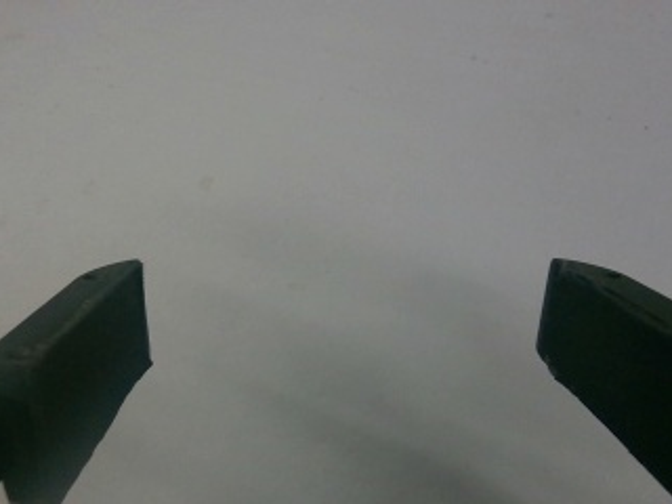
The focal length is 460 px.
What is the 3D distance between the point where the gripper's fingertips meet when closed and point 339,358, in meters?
0.038

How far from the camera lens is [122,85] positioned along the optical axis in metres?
0.210

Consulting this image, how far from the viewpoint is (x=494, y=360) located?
141 millimetres

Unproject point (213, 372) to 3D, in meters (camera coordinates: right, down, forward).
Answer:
(-0.038, 0.037, 0.137)

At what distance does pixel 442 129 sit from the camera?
19.4 cm

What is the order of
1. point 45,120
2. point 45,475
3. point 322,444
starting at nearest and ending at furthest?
1. point 45,475
2. point 322,444
3. point 45,120

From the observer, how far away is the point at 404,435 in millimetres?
129

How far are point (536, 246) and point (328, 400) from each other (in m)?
0.090

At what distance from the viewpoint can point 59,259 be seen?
0.158m

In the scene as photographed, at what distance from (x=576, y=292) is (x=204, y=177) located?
13.9cm

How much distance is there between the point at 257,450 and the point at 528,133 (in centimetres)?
16.0

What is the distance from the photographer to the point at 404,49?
0.225 m

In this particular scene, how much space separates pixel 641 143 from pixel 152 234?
19.4cm

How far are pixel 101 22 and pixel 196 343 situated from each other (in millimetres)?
202

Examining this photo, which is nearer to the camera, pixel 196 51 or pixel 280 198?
pixel 280 198

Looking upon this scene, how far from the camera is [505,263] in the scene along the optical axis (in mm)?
160

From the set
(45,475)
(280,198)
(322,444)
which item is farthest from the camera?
(280,198)

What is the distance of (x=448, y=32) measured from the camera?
0.231 metres

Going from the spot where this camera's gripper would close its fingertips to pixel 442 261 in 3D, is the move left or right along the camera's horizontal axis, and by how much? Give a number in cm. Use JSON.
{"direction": "right", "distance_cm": 3.6}

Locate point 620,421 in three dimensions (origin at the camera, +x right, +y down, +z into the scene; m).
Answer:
(0.047, 0.028, 0.080)

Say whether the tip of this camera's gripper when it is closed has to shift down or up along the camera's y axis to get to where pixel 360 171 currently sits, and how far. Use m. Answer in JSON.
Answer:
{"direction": "up", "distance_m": 0.038}

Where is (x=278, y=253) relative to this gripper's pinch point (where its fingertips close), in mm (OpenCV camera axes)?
(-20, -6, 48)

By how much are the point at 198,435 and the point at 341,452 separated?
0.041 meters

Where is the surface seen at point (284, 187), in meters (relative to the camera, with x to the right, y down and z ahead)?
(-0.020, -0.025, 0.177)

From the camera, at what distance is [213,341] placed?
0.468ft

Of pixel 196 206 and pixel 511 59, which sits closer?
pixel 196 206
